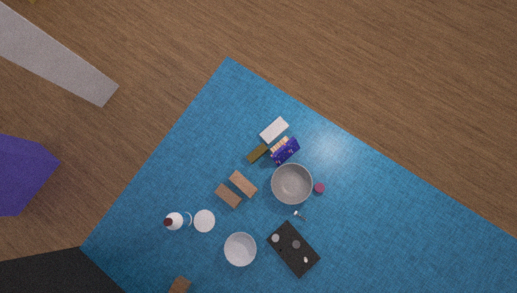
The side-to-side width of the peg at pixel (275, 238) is 0.028m.
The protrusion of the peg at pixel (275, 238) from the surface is 0.032m.
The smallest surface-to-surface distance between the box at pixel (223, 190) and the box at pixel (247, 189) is 0.024m.
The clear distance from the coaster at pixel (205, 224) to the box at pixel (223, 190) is 0.074m.
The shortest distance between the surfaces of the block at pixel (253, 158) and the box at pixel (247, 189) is 0.059m.
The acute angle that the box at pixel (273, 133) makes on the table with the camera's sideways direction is 41 degrees.
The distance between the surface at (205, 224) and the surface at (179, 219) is 0.138m.
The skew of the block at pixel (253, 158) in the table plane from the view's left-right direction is 40 degrees.
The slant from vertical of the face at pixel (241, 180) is 89 degrees.
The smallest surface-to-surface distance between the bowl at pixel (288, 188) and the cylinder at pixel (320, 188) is 0.021m.
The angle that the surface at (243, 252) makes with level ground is 0 degrees.
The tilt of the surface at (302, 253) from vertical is 90 degrees.
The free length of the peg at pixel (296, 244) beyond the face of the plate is 0.013m.
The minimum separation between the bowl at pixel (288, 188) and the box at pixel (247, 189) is 0.060m.
